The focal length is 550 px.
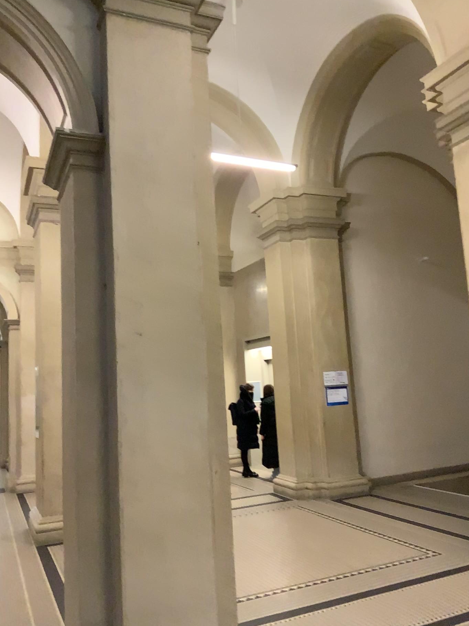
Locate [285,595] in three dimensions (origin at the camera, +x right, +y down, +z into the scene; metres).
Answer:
(0.40, 2.19, 4.29)

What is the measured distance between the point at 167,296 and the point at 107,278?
0.35m

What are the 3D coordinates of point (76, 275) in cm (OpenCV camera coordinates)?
(-94, -22, 326)

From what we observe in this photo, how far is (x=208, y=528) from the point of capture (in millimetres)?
3093

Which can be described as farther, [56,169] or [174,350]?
[56,169]

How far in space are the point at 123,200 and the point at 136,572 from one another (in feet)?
6.60

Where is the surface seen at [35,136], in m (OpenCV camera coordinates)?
(-1.39, -1.23, 3.81)

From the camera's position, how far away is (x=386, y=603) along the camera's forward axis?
4092 mm

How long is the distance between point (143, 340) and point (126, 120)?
129 cm

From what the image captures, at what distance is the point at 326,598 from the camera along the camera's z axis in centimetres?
421

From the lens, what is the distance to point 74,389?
10.4 ft

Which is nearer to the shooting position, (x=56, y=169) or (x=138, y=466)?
(x=138, y=466)

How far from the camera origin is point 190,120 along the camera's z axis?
3.43 meters

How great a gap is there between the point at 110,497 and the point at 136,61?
250 cm

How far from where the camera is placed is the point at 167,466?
3.02 m

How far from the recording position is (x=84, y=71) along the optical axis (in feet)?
10.9

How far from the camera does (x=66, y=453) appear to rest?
3.10 metres

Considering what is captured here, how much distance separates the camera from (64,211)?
347 cm

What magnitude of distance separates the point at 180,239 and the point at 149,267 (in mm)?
272

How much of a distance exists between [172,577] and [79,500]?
2.13ft
